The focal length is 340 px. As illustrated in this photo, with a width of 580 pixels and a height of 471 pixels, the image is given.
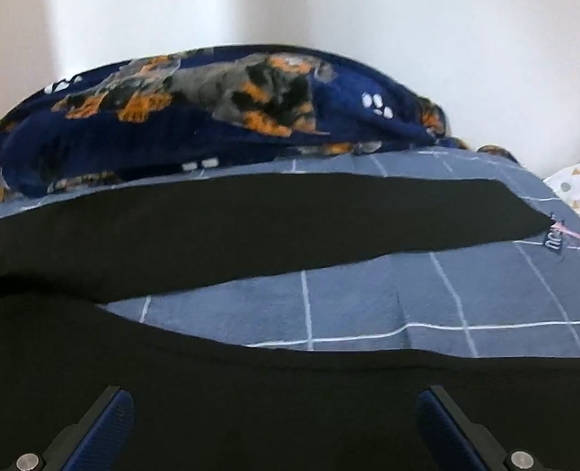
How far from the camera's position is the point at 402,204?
380 mm

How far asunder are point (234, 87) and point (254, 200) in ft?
0.604

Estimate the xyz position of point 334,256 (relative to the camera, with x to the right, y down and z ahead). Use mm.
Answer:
(39, 18, 298)

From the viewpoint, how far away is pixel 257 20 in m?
0.523

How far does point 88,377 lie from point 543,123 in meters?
0.979

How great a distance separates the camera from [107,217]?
336 millimetres

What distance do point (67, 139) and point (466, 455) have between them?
1.813 ft

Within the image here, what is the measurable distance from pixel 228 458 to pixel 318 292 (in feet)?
0.482

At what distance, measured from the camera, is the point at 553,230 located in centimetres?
35.9

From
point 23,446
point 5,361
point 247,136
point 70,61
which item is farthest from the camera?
point 70,61

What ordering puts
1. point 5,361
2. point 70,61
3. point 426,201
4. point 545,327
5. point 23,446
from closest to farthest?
1. point 23,446
2. point 5,361
3. point 545,327
4. point 426,201
5. point 70,61

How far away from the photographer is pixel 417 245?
31.5 centimetres

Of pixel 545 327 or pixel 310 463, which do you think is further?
pixel 545 327

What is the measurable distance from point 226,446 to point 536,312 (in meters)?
0.278

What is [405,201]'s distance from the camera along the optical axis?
38.5 cm

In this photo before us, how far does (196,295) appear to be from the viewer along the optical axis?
0.848 ft

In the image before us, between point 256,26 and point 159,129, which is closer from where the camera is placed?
point 159,129

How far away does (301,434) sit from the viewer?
0.515 feet

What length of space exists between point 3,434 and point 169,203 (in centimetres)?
28.3

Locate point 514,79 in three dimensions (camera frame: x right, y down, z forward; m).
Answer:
(0.505, -0.380, 0.588)

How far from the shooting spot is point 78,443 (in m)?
0.063

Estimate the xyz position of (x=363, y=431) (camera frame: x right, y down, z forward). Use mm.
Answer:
(41, 104, 157)

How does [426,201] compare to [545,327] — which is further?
[426,201]
